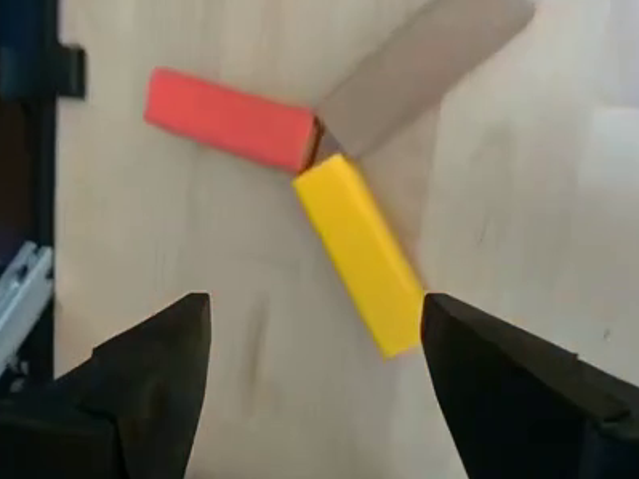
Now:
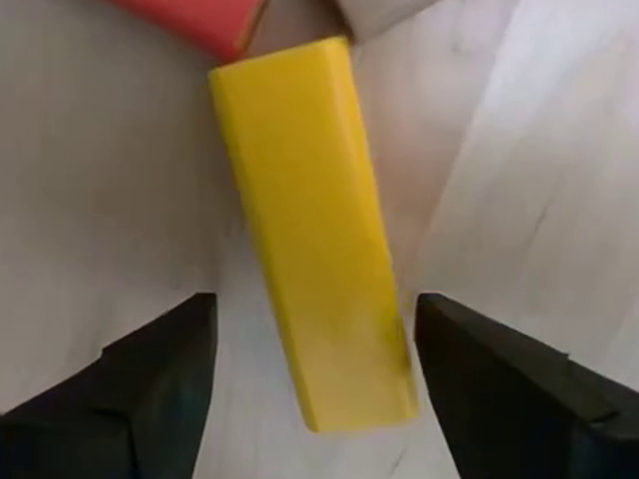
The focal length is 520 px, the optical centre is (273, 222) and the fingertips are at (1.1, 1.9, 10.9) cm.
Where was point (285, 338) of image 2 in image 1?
[361, 316]
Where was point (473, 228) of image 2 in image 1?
[446, 240]
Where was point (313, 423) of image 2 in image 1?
[381, 350]
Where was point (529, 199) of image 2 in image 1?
[473, 221]
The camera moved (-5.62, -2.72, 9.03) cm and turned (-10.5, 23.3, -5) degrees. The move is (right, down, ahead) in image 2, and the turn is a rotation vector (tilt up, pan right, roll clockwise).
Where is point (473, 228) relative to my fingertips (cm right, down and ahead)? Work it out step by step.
Match in image 1: (446, 240)
Lens distortion: small
Corrected for the turn = (446, 240) rotated by (10.5, -23.3, 5) degrees = (231, 150)
Shift in x = 231 - 473 = -242 px
Pixels from centre = 231 - 273 = -42 px
Depth = (focal length * move right - pixels from centre * move ahead) / shift = (520 * (-5.62) - (-42) * 9.03) / (-242) = (-2922.4 - (-379.26)) / (-242) = -2543.14 / (-242) = 10.5 cm
Right of the camera = (x - centre x) * depth / focal length = (473 - 273) * 10.5 / 520 = 4.0 cm
Down from the camera = (y - centre y) * depth / focal length = (228 - 222) * 10.5 / 520 = 0.1 cm
From the fingertips = (right, down, depth) - fingertips = (4.0, 0.1, 10.5) - (1.1, 1.9, 10.9) = (2.9, -1.8, -0.4) cm
Between the fingers? maybe
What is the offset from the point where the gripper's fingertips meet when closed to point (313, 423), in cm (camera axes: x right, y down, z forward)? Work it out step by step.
Match in image 1: (381, 350)
Lens distortion: small
Corrected for the turn = (381, 350) rotated by (10.5, -23.3, 5) degrees = (159, 251)
Shift in y = 251 - 423 = -172 px
Pixels from centre = 251 - 222 = 29 px
Depth = (focal length * move down - pixels from centre * move ahead) / shift = (520 * (-2.72) - 29 * 9.03) / (-172) = (-1414.4 - 261.87) / (-172) = -1676.27 / (-172) = 9.7 cm
Right of the camera = (x - centre x) * depth / focal length = (313 - 273) * 9.7 / 520 = 0.7 cm
Down from the camera = (y - centre y) * depth / focal length = (423 - 222) * 9.7 / 520 = 3.7 cm
From the fingertips = (right, down, depth) - fingertips = (0.7, 3.7, 9.7) - (1.1, 1.9, 10.9) = (-0.4, 1.8, -1.2) cm
Between the fingers? maybe
